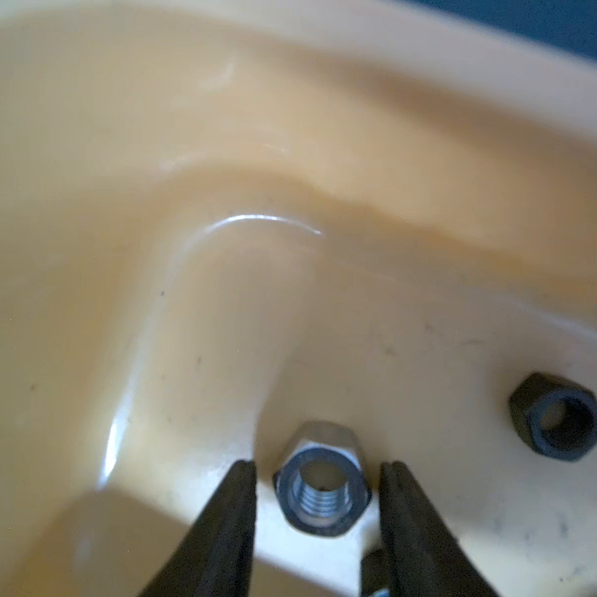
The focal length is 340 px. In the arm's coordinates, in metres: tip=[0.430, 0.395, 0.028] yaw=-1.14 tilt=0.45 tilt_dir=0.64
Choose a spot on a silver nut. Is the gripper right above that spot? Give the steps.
Silver nut: pixel (322, 491)
Spot straight below the gripper: (308, 480)
Offset right in the image ~ 0.003 m
Offset up in the image ~ -0.005 m
Image right, in the arm's axes = (cos(yaw), sin(yaw)) = (cos(-1.14), sin(-1.14)) = (0.418, -0.909)
Image up, in the arm's axes = (-sin(yaw), cos(yaw)) = (0.909, 0.418)
Move = offset right * image right + offset up * image up = 0.003 * (0.418, -0.909) + (-0.005) * (0.909, 0.418) = (-0.003, -0.005) m
New position = tip + move = (0.430, 0.395) + (-0.003, -0.005) = (0.427, 0.390) m
Length of the move = sqrt((-0.003)**2 + (-0.005)**2) = 0.006 m
Lined up (within 0.02 m)? 0.006 < 0.02, so yes
